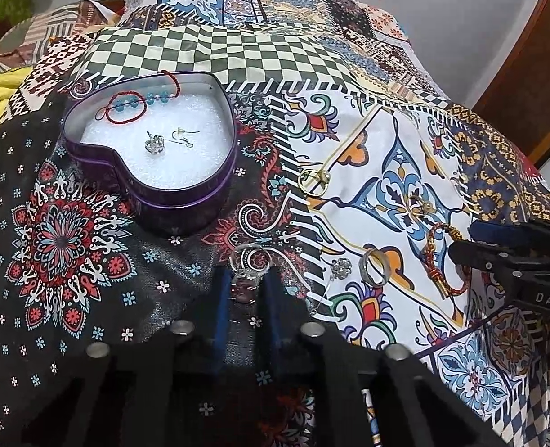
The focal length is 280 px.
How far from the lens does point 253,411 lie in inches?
3.55

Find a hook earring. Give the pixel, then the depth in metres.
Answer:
(183, 137), 0.136 metres

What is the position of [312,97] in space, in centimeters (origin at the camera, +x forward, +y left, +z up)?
(20.0, -3.1, 9.9)

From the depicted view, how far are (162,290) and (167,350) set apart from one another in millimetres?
46

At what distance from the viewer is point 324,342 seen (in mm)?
76

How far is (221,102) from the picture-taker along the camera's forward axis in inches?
5.89

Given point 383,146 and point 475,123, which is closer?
point 383,146

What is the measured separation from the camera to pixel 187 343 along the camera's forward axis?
0.241ft

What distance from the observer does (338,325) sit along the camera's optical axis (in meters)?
0.123

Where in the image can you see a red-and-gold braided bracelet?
[440,259]

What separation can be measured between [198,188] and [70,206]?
0.083m

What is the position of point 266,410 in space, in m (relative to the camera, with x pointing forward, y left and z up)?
(0.091, 0.002, -0.074)

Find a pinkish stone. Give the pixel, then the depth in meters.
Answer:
[243,290], 0.123 meters

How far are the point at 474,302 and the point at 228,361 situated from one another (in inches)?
6.90

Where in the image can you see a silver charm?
(155, 142)

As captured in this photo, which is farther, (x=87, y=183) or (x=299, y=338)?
(x=87, y=183)

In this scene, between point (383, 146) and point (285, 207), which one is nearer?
point (285, 207)

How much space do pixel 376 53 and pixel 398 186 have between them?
0.512m

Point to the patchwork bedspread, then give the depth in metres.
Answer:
(338, 65), 0.232 metres

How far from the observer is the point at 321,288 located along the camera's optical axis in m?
0.134

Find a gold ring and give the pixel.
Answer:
(314,180)

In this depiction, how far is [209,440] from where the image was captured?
0.080 meters

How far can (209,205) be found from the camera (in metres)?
0.124
